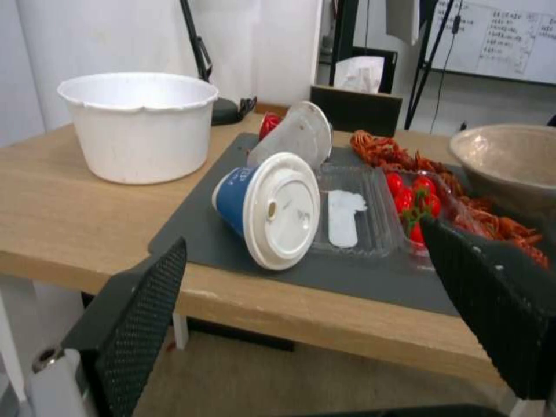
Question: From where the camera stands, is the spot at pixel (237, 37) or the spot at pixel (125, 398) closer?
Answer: The spot at pixel (125, 398) is in front.

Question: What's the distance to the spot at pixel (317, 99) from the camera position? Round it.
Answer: It's roughly 70 cm from the lens.

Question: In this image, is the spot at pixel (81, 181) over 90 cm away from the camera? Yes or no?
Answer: no

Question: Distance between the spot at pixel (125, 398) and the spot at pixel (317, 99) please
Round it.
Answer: They're about 69 cm apart.

